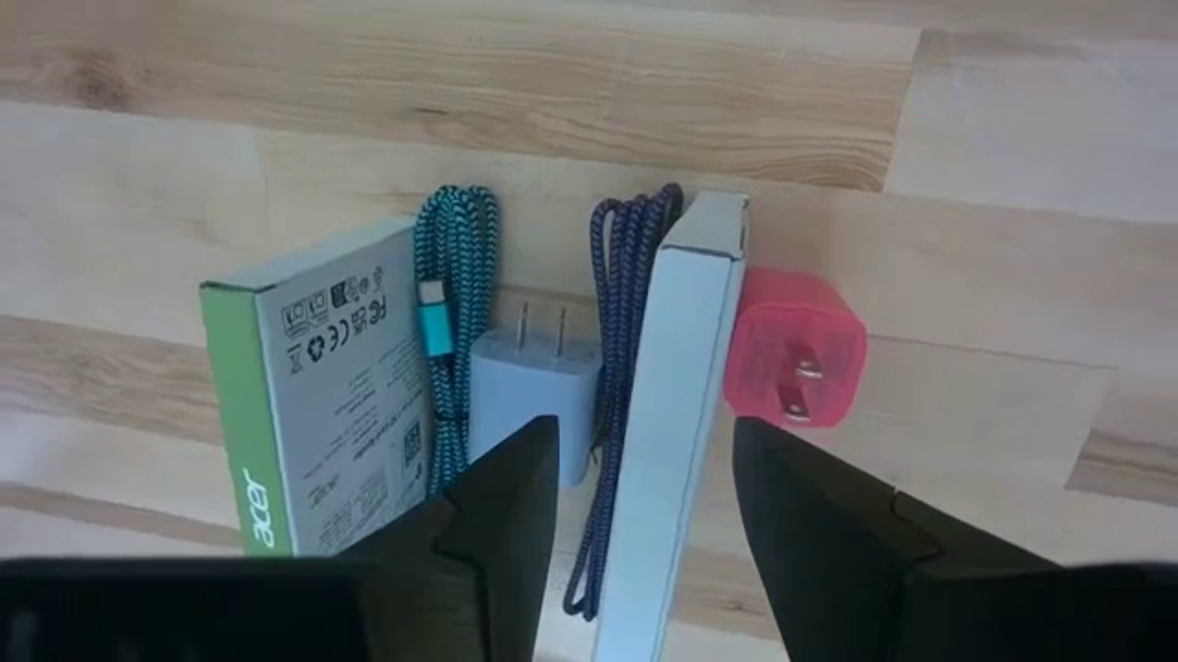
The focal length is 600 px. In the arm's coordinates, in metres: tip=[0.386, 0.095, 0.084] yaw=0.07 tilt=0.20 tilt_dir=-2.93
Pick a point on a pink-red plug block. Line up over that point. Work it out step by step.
Pink-red plug block: at (799, 333)
Going straight down, the gripper lands at: (654, 408)
Offset right in the picture ≈ 0.033 m
Offset up in the picture ≈ 0.001 m
Picture right, in the arm's axes = (cos(yaw), sin(yaw)) = (cos(0.07), sin(0.07)) = (0.998, 0.070)
Picture up, in the arm's axes = (-sin(yaw), cos(yaw)) = (-0.070, 0.998)
Move = offset right × picture right + offset up × picture up = 0.033 × (0.998, 0.070) + 0.001 × (-0.070, 0.998) = (0.033, 0.003) m
Goal = tip + move = (0.386, 0.095) + (0.033, 0.003) = (0.419, 0.098) m
Length of the move = √(0.033² + 0.003²) = 0.033 m
Already lined up (within 0.02 m)? 0.033 ≥ 0.02, so no
